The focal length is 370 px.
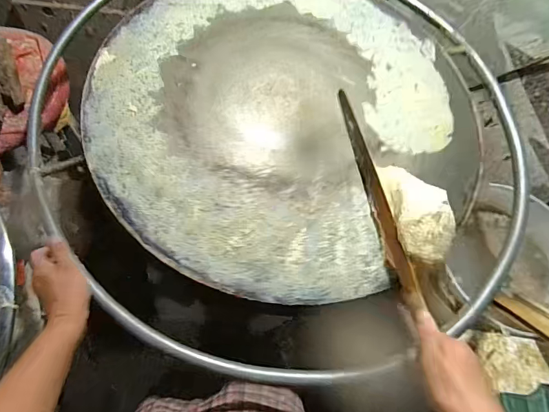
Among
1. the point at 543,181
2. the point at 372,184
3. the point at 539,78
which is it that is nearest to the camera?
the point at 372,184

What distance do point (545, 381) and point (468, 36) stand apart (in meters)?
0.693

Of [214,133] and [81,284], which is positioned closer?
[81,284]

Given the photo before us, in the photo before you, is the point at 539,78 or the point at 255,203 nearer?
the point at 255,203

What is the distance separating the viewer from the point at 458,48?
30.47 inches

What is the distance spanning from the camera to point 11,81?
0.654 metres

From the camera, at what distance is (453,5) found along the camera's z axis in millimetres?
893

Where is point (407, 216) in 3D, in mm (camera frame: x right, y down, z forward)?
(159, 9, 505)

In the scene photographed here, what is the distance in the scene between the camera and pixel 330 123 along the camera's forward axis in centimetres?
61.3

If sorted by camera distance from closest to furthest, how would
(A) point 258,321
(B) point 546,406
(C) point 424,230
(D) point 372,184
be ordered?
(C) point 424,230
(D) point 372,184
(B) point 546,406
(A) point 258,321

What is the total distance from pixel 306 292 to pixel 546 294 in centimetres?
60.7

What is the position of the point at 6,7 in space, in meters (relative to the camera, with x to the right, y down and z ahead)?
(-0.798, -0.594, 0.949)

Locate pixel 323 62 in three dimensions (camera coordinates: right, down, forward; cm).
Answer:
(8.3, -25.1, 65.5)

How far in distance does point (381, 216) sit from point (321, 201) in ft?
0.262

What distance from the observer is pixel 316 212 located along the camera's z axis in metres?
0.556

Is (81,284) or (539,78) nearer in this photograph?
(81,284)

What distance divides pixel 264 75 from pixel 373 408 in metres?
1.139

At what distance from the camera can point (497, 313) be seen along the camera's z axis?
2.627ft

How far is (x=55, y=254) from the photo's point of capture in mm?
473

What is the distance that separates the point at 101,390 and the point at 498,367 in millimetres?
864

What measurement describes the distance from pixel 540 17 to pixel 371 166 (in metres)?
0.553

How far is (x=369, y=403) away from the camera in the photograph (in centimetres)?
132.3

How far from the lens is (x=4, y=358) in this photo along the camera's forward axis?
1.469 ft
